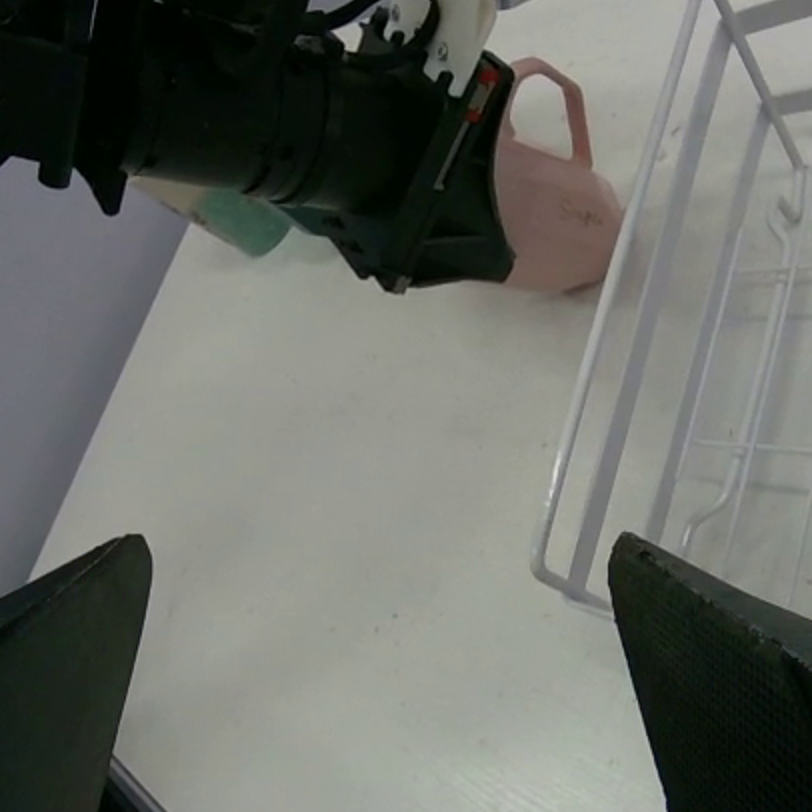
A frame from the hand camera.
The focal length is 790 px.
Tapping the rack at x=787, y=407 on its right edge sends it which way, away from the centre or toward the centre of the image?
toward the centre
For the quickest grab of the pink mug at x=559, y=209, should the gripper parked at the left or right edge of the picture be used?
right
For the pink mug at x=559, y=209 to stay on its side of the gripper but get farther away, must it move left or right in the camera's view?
right
